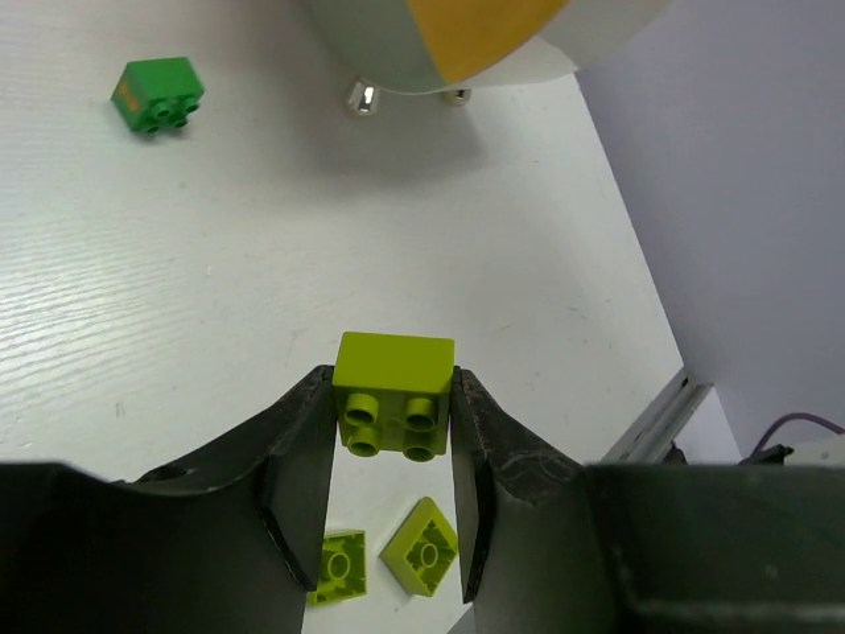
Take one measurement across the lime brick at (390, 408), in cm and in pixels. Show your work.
Actual size ~ 3.4 cm
Endpoints: (387, 451), (396, 336)
Size in the image = sqrt((396 - 387)**2 + (451 - 336)**2) = 115 px
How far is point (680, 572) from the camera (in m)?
0.030
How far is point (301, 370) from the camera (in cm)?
29.9
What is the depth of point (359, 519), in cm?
30.1
